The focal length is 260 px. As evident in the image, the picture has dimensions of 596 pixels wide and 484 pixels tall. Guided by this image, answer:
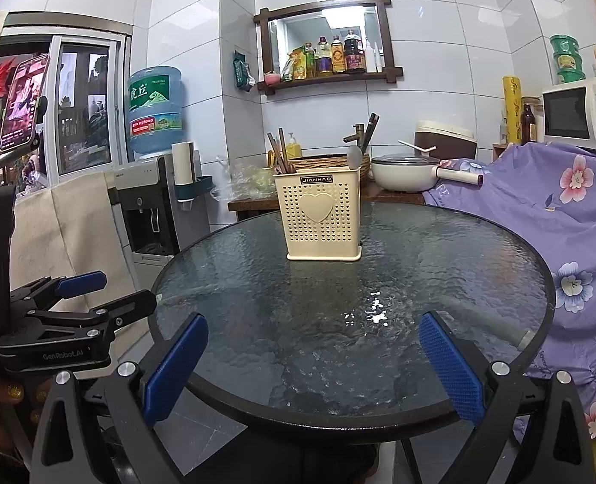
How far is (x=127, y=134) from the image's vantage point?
104.3 cm

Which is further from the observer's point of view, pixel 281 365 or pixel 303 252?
pixel 303 252

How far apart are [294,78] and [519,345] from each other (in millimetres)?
1394

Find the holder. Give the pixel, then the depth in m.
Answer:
(322,219), 0.440 m

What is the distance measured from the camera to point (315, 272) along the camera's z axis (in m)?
0.43

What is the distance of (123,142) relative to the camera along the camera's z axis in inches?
41.09

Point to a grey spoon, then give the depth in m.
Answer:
(354, 156), 0.384 m

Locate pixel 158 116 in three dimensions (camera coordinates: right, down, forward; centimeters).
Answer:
(-58.8, -52.0, 90.1)

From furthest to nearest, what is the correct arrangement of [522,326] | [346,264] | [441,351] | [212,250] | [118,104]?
1. [118,104]
2. [212,250]
3. [346,264]
4. [522,326]
5. [441,351]

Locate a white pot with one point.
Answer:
[404,172]

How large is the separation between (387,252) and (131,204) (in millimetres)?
1074

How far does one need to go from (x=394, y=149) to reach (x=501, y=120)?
2.178ft

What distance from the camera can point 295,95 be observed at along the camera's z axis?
1.29m

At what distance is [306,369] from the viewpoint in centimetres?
24.0

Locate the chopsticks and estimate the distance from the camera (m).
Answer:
(278, 153), 0.472 m

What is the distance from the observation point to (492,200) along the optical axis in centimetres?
67.8

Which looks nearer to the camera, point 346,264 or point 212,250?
point 346,264

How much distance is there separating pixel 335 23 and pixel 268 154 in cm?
87.0

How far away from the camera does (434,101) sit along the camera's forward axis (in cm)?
108.7

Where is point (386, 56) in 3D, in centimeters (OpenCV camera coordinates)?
(43.9, -94.8, 104.4)

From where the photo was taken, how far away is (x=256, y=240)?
24.28 inches
